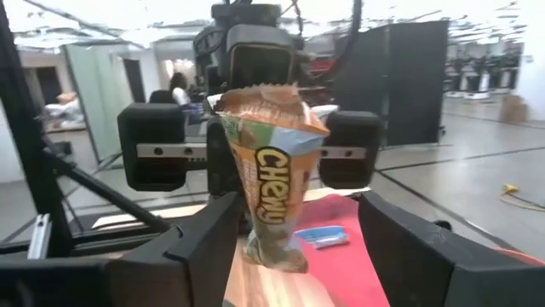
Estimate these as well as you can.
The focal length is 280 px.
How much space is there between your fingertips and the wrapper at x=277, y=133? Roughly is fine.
Around 3 centimetres
